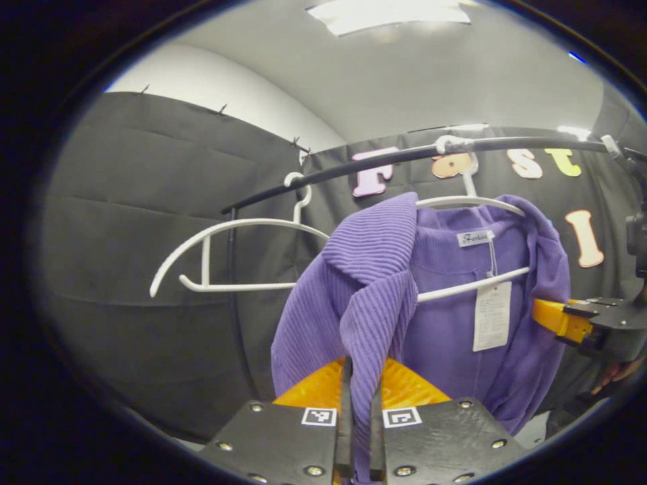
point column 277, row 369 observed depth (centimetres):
14.7
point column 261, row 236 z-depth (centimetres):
109.0
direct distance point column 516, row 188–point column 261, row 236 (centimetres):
125.2
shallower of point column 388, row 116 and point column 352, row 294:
point column 352, row 294
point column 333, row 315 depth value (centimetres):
15.0
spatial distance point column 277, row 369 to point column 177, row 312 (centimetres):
80.2
